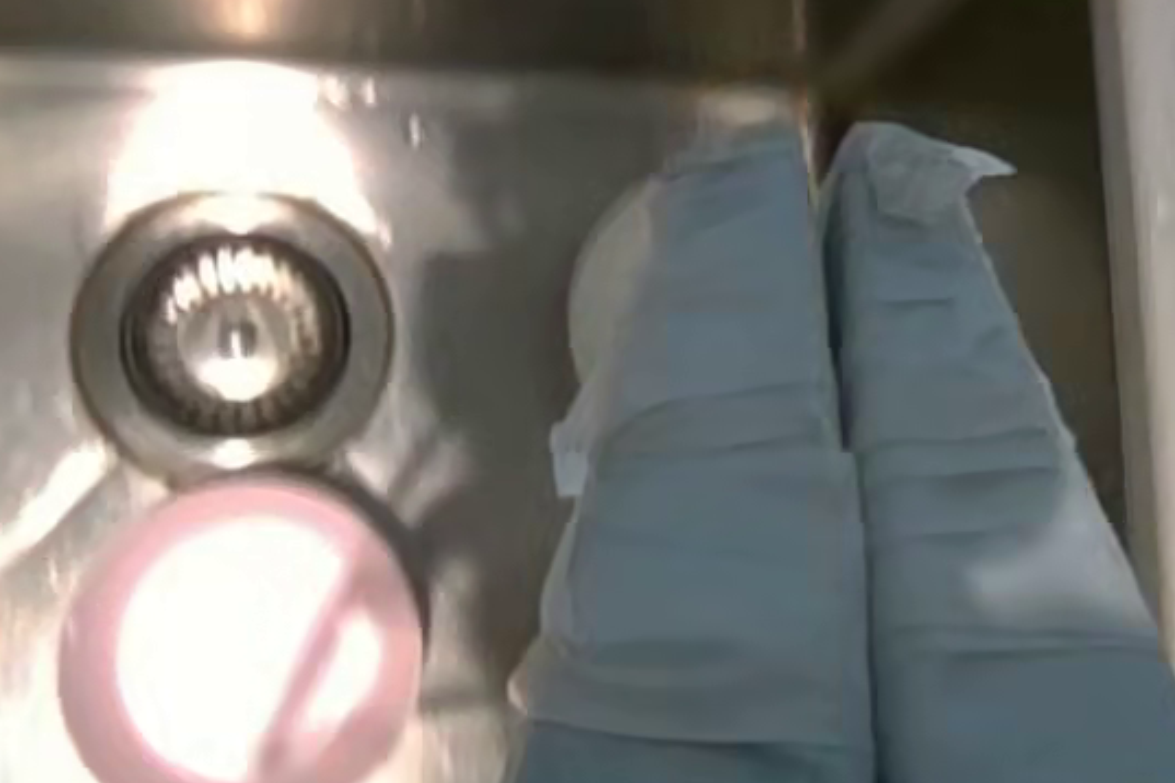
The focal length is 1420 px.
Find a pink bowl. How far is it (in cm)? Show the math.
Location: (241, 650)
Edges: (58, 673), (422, 635)
Size in the image = sqrt((422 - 58)^2 + (673 - 635)^2) = 366 px
Physical size ≈ 13.7 cm
Depth = focal length * physical size / size in the image = 1420 * 13.7 / 366 = 53.2 cm
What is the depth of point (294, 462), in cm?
56.2
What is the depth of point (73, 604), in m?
0.538
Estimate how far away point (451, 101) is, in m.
0.595
